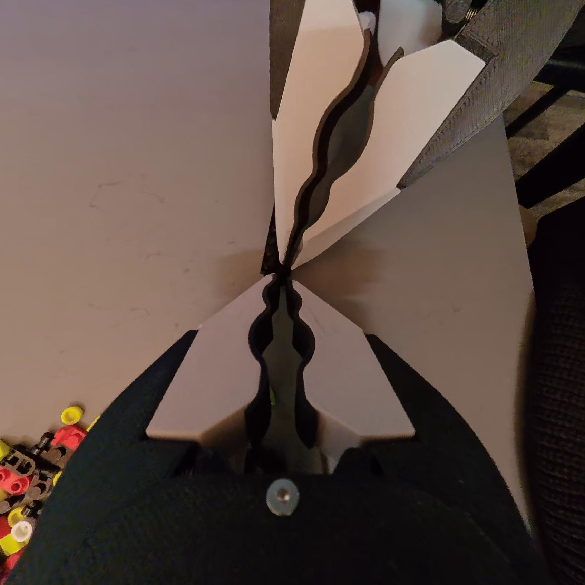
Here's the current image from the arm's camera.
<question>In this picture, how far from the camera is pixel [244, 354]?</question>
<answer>8.5 cm</answer>
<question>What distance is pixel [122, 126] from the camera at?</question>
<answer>16.1 cm</answer>
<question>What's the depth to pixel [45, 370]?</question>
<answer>12.8 cm</answer>
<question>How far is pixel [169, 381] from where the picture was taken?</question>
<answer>7.5 cm</answer>
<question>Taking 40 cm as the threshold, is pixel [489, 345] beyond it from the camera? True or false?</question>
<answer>False</answer>
